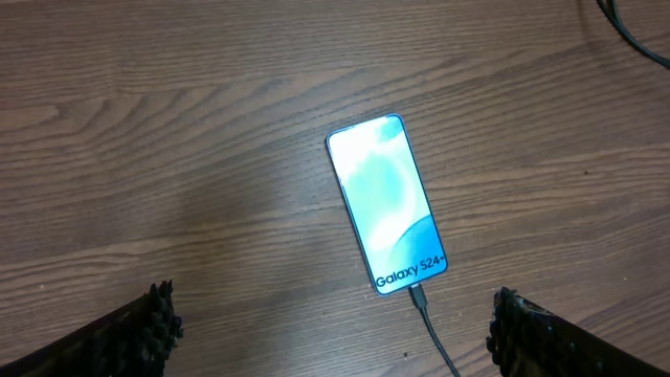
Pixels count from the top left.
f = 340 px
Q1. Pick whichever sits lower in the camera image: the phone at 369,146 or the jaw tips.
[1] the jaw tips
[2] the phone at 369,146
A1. 1

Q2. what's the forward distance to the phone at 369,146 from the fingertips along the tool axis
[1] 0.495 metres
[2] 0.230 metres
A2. 2

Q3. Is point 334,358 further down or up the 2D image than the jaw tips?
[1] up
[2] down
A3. 2

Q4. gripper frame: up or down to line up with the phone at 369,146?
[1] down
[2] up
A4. 1

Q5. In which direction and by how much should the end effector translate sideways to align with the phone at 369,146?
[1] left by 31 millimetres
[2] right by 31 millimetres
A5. 2

